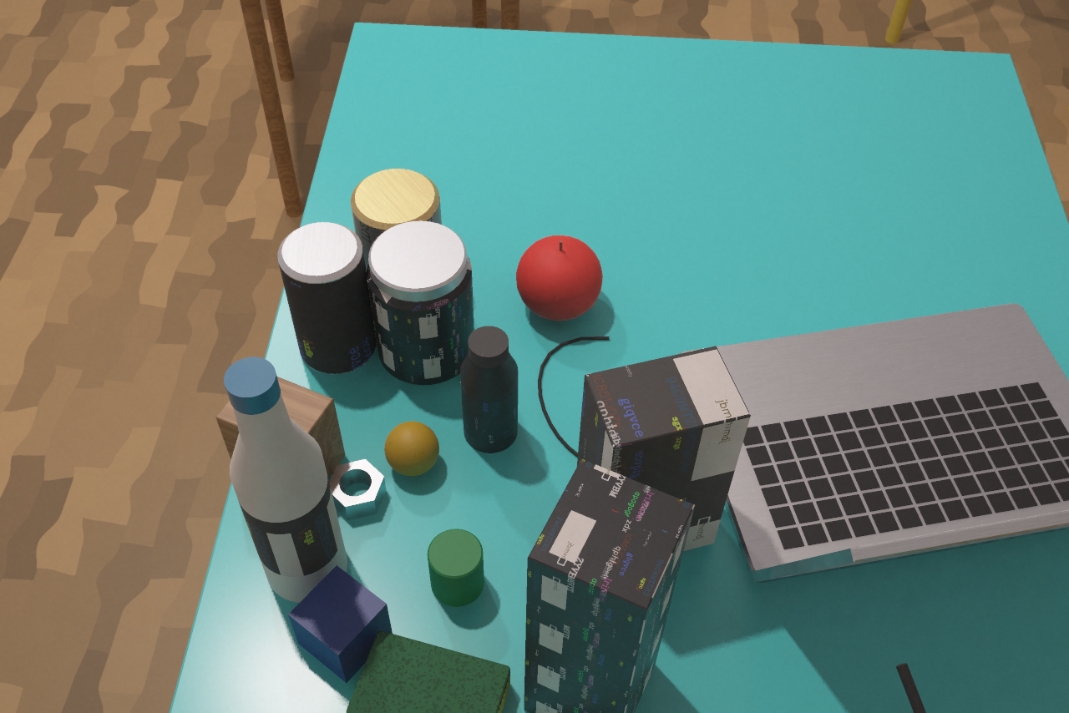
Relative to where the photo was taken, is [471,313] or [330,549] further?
[471,313]

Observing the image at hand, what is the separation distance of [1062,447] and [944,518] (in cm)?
13.0

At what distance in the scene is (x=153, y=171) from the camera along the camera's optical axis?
1.981 metres

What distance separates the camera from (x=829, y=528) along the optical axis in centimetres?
83.8

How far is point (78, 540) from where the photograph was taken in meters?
1.516

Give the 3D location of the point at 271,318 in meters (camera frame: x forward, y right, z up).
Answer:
(1.770, -0.422, 0.061)

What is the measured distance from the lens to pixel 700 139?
3.731ft

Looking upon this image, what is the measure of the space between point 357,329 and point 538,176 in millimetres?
290

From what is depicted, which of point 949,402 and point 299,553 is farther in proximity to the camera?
point 949,402

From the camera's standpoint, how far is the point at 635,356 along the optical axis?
957 millimetres

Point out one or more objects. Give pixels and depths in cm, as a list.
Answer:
- nut (357, 476): 86.4 cm
- box (600, 593): 58.2 cm

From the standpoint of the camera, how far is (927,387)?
925 mm

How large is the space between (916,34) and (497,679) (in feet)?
6.378

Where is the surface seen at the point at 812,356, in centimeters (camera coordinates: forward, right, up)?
(94.4, 23.7, 0.0)

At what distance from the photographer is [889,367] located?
3.077 ft

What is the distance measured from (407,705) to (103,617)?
2.838 feet

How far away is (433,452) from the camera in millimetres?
856

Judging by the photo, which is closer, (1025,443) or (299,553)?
(299,553)
